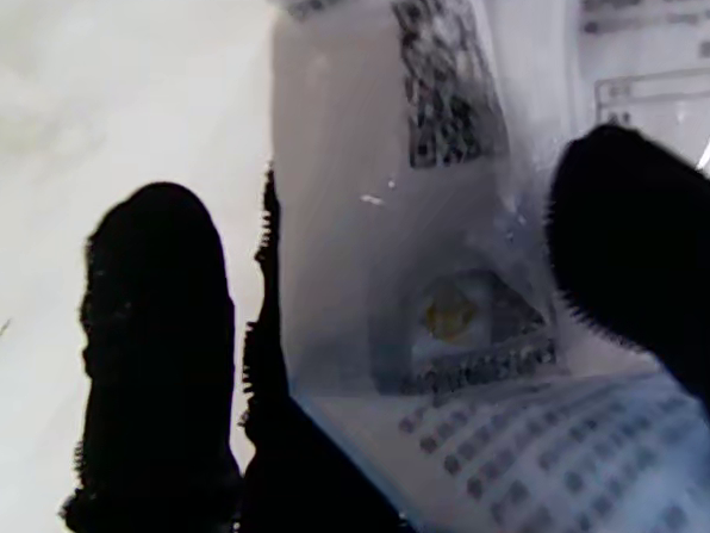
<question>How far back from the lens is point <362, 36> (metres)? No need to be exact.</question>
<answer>Approximately 0.08m.</answer>
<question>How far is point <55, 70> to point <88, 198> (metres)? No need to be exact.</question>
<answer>Just about 0.11m.</answer>
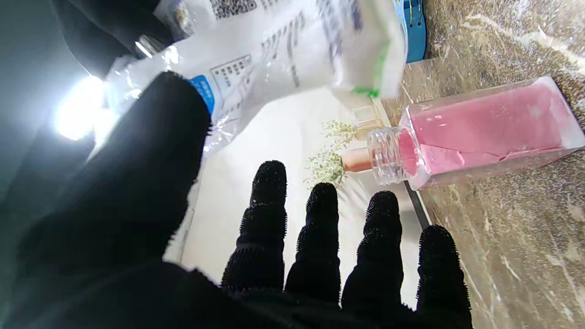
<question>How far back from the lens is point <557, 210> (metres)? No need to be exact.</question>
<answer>Approximately 0.19m.</answer>
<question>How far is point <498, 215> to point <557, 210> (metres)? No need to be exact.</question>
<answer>Just about 0.08m.</answer>
